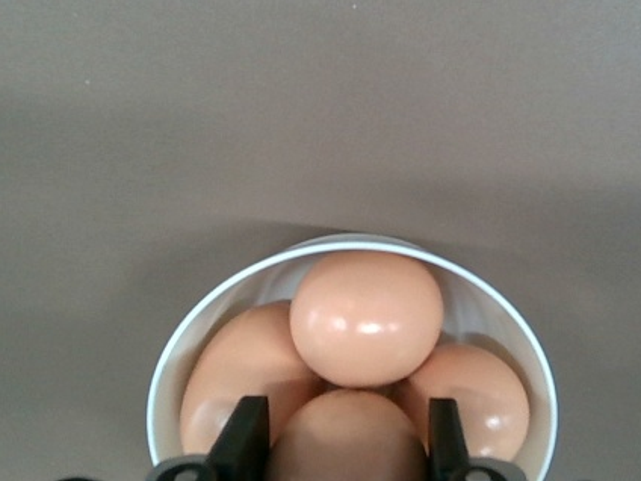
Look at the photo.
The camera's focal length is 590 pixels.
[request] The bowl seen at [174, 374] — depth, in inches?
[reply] 6.9
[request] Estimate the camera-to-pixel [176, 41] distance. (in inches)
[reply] 7.3
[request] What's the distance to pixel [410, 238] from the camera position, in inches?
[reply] 7.8
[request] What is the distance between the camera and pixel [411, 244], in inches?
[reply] 7.4
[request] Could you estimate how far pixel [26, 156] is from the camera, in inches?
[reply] 7.9
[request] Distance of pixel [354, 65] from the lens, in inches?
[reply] 7.2
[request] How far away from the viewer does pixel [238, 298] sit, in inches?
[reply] 7.4
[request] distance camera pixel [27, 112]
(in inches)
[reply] 7.7
